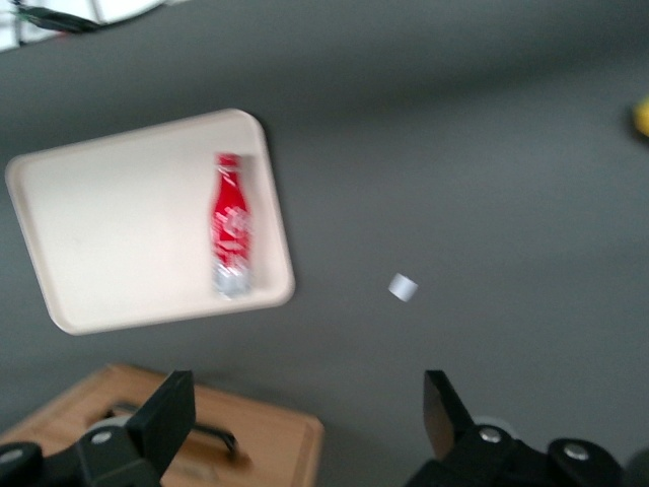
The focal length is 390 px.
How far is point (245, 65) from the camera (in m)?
0.504
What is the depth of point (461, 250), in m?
0.535
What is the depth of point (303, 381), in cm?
57.6
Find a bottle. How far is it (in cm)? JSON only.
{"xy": [230, 215], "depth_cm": 50.7}
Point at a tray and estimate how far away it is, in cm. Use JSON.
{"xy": [114, 208], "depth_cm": 55.8}
